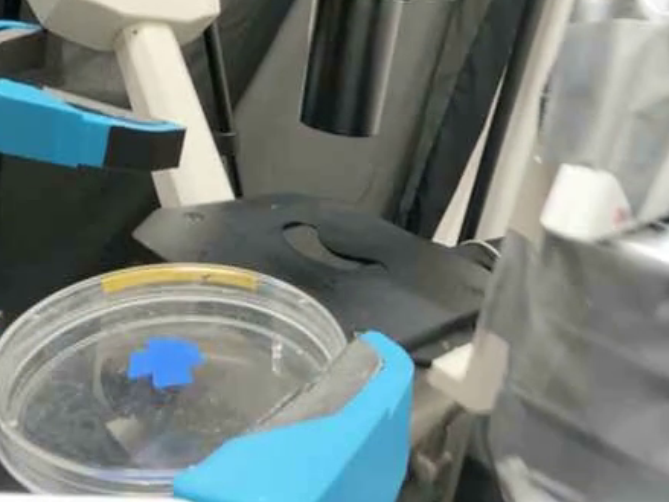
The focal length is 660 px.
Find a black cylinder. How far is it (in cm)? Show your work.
Pixel: (357, 25)
Endpoints: (309, 54), (389, 68)
Apparent span = sqrt((389 - 309)^2 + (68 - 54)^2) = 81 px
Real span ≈ 4.3 cm
Depth = focal length * real span / apparent span = 660 * 4.3 / 81 = 35.0 cm
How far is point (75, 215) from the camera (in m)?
1.070
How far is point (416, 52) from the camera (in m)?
1.179
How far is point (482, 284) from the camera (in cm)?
42.0
